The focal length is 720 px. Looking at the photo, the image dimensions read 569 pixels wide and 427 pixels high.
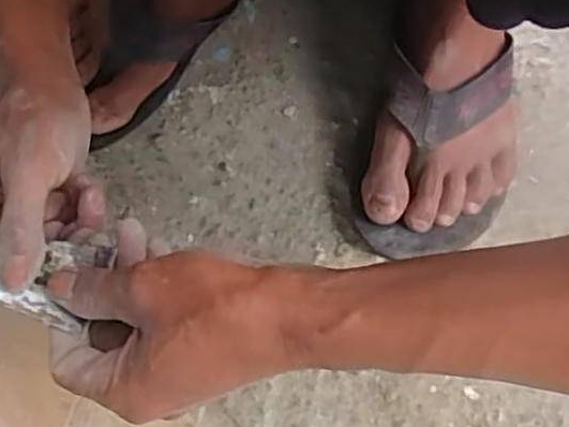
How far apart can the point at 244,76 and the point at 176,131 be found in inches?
2.78

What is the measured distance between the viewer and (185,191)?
20.26 inches

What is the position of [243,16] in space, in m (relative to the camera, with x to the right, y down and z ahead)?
(-0.034, -0.158, 0.569)

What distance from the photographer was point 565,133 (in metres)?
0.564

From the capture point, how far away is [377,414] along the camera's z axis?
0.473 m

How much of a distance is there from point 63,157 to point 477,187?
0.283 m

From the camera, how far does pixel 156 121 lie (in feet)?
1.729

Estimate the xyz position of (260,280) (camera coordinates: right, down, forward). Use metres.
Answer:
(-0.010, 0.026, 0.290)

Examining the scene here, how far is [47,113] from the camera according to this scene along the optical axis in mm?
358

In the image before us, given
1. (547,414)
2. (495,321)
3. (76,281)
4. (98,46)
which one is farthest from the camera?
(98,46)

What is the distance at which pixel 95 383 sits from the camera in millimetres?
311

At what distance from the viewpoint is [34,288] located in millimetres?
345

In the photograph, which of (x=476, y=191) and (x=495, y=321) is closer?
(x=495, y=321)

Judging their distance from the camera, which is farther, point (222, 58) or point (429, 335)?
point (222, 58)

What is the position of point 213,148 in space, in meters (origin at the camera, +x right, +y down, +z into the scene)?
(-0.054, -0.049, 0.529)

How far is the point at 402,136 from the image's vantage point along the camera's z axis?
49.5 centimetres

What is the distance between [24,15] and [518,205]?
36.3 centimetres

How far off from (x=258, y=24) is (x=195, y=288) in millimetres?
330

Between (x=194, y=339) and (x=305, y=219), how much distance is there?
0.783ft

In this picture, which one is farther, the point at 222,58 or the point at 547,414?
the point at 222,58

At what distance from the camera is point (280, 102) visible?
545 mm

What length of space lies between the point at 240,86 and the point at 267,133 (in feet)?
0.146

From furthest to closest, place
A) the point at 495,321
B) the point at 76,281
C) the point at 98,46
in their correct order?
the point at 98,46
the point at 76,281
the point at 495,321
